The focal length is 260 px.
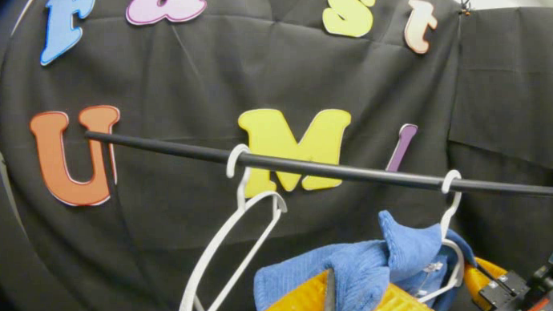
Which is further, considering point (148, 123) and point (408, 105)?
point (408, 105)

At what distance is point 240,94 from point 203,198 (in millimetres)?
321

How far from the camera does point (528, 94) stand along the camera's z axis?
21.98 inches

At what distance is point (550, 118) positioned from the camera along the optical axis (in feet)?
1.567

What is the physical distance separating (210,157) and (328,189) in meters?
0.571

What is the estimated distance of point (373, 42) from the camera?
701mm

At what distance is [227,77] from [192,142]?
7.87 inches

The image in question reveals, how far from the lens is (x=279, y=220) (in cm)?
76.0

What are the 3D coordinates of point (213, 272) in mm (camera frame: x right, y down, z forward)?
(-228, 420, 742)

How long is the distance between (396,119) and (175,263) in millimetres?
912

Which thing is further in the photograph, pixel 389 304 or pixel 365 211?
pixel 365 211

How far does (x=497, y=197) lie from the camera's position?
2.488 ft

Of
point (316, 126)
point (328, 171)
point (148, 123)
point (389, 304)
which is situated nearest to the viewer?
point (389, 304)

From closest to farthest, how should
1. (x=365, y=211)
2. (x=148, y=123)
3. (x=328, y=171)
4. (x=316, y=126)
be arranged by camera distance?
(x=328, y=171), (x=148, y=123), (x=316, y=126), (x=365, y=211)

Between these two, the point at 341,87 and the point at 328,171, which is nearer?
the point at 328,171

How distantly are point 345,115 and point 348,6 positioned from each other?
389mm

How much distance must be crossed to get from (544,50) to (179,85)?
3.833 ft

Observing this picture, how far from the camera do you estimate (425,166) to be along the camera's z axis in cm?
89.6

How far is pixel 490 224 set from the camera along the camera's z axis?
782 mm

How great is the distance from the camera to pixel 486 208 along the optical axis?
794 mm

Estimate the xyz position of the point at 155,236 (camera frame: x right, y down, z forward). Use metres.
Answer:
(-0.361, 0.249, 0.643)

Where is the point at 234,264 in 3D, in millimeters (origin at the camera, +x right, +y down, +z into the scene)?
(-156, 393, 761)

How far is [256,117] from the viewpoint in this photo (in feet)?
2.139
